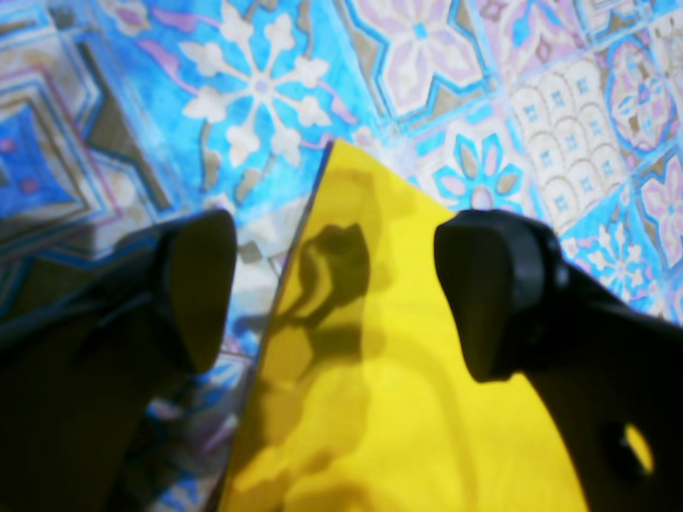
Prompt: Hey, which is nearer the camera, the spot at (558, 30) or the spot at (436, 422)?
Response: The spot at (436, 422)

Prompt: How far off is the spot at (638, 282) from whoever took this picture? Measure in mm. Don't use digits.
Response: Two hundred fifty-seven millimetres

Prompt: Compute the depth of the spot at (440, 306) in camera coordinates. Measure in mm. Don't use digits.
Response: One hundred seventy-eight millimetres

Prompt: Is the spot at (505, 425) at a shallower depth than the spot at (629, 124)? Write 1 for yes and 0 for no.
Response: 1

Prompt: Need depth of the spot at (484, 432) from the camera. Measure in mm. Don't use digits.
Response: One hundred eighty-seven millimetres

